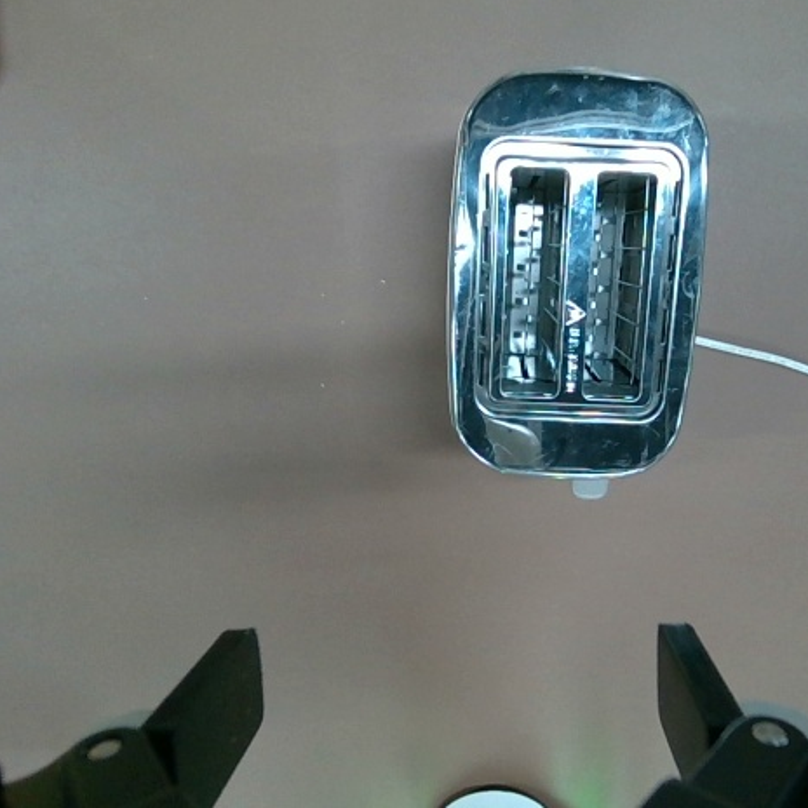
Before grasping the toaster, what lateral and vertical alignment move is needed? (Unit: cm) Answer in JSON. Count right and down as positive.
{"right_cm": 6.0, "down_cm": -10.6}
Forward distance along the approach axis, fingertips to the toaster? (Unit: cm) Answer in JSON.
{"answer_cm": 26.0}
